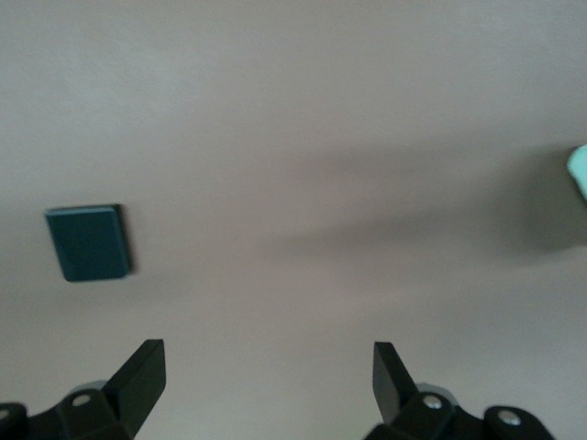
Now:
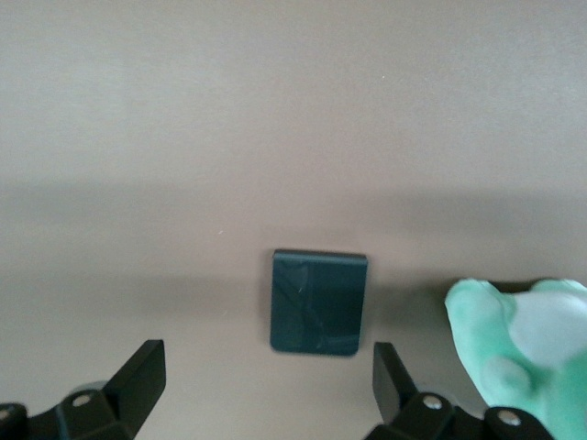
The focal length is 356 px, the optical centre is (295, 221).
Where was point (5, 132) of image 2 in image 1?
[243, 96]
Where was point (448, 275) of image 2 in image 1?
[569, 146]
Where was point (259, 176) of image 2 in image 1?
[434, 97]
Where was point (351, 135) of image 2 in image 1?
[498, 54]
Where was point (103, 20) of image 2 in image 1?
out of view
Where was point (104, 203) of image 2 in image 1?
[320, 138]
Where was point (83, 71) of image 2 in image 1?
[302, 39]
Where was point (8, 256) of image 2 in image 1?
[248, 194]
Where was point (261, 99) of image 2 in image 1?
[434, 38]
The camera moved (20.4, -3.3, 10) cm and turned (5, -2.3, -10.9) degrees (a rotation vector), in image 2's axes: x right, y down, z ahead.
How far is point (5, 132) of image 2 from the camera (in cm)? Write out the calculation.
In image 1: (243, 96)
Lens distortion: small
With the camera's turn undone = (243, 96) rotated by (-5, 2.3, 10.9) degrees = (280, 124)
Parallax in x = 280 - 5 = 275 px
Pixels from centre = 280 - 295 = -15 px
Depth = (focal length * move right - pixels from centre * move ahead) / parallax = (356 * 20.4 - (-15) * 10) / 275 = (7262.4 - (-150)) / 275 = 7412.4 / 275 = 27.0 cm
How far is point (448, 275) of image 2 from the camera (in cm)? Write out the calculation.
In image 1: (569, 146)
Lens distortion: small
With the camera's turn undone = (569, 146) rotated by (-5, 2.3, 10.9) degrees = (597, 231)
Parallax in x = 597 - 448 = 149 px
Pixels from centre = 597 - 295 = 302 px
Depth = (focal length * move right - pixels from centre * move ahead) / parallax = (356 * 20.4 - 302 * 10) / 149 = (7262.4 - 3020) / 149 = 4242.4 / 149 = 28.5 cm
